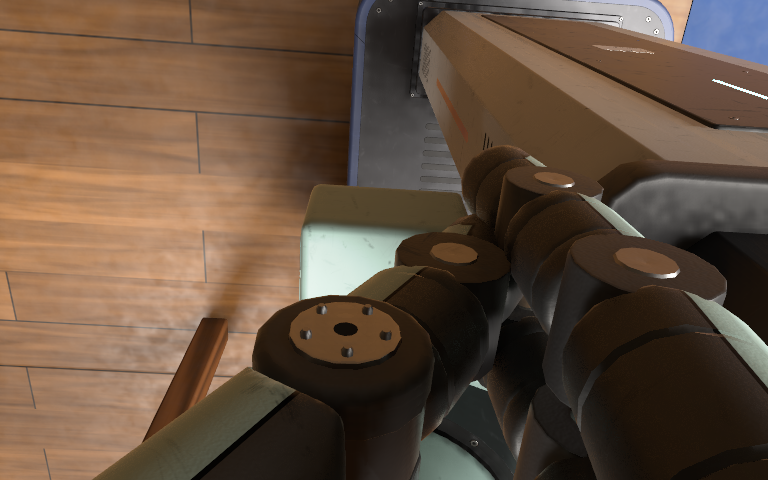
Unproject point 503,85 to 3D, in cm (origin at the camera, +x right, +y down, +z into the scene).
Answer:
(7.9, -10.2, 39.4)

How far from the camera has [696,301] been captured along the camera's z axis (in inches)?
3.18

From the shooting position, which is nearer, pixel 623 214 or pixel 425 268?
pixel 425 268

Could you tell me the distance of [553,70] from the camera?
38.3 cm

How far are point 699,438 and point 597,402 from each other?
0.016 metres

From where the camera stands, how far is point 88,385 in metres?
1.474

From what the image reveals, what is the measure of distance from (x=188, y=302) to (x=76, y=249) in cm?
26.5

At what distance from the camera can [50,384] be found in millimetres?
1471

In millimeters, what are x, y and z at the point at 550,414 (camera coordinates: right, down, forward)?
(29, 31, 105)

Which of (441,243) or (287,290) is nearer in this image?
(441,243)

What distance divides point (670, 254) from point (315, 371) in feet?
0.195

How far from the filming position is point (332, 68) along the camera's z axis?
116.6cm

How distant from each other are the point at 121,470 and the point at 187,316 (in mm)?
1406

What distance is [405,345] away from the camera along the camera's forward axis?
88mm

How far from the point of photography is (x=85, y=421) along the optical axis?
1521 mm

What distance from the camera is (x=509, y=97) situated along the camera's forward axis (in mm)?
367

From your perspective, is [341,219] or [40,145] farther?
[40,145]

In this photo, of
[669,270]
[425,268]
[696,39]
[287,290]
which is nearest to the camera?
[669,270]

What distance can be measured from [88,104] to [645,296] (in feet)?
4.260

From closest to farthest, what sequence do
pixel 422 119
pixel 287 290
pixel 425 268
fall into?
1. pixel 425 268
2. pixel 422 119
3. pixel 287 290

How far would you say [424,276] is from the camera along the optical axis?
113 millimetres

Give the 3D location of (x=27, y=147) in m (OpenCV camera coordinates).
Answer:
(-0.727, -0.189, 1.222)

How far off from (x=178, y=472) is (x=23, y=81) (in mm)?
1339
